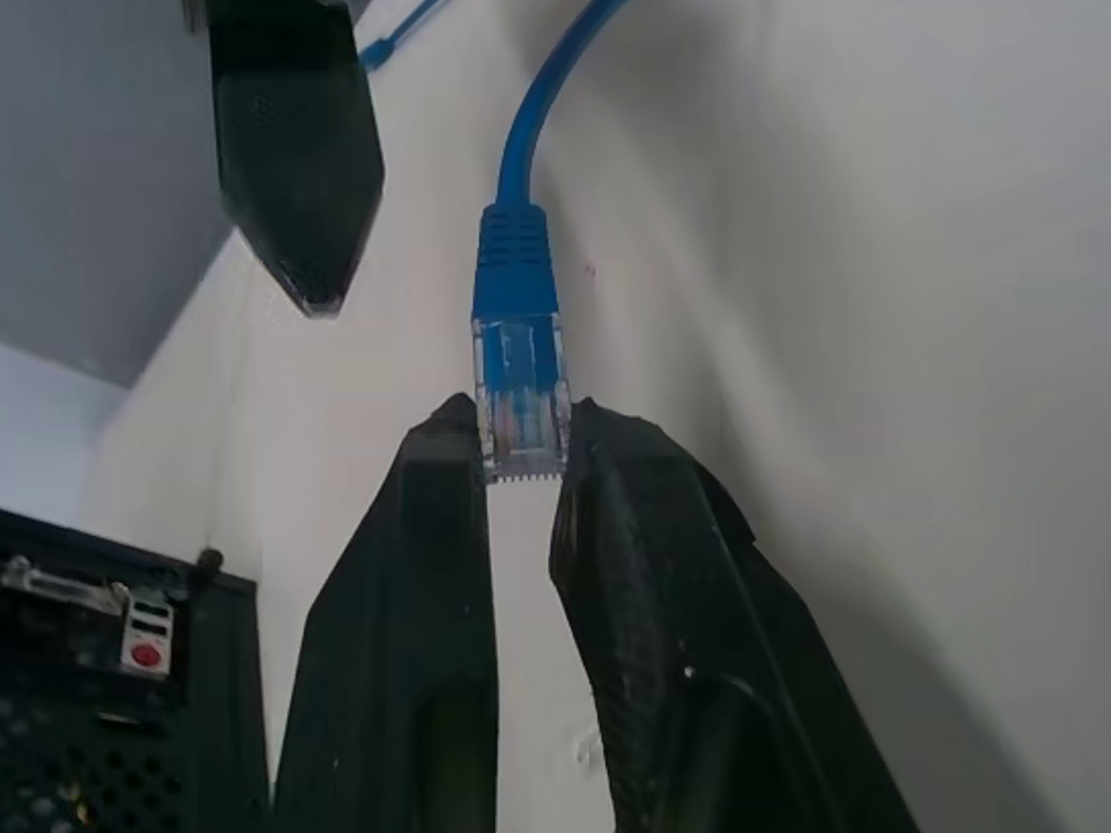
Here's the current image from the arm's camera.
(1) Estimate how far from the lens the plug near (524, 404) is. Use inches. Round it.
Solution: 4
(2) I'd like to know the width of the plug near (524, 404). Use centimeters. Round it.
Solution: 1
